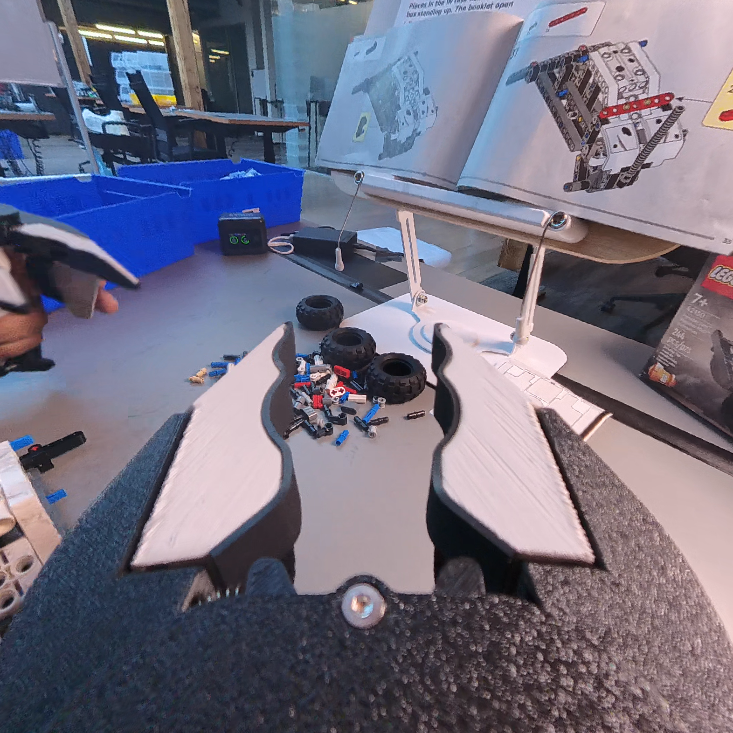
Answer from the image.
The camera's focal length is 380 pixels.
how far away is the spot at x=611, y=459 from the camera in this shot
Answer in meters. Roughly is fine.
0.30 m
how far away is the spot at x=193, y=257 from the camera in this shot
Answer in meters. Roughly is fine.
0.62 m
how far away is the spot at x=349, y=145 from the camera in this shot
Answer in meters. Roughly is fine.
0.38 m
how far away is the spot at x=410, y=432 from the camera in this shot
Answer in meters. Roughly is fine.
0.31 m
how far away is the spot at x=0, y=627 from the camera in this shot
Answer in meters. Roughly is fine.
0.13 m
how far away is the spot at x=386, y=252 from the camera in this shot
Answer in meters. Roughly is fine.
0.68 m
